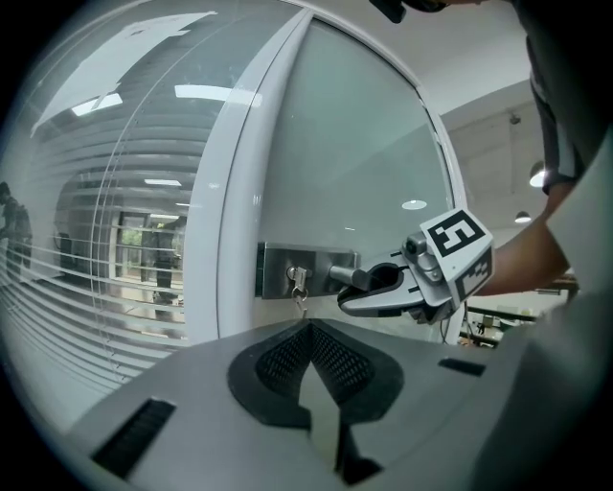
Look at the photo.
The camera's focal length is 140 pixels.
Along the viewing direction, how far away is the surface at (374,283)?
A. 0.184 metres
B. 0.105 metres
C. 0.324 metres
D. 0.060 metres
A
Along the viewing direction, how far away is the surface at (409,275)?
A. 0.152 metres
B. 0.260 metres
A
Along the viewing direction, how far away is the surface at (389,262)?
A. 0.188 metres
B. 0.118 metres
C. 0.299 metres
A
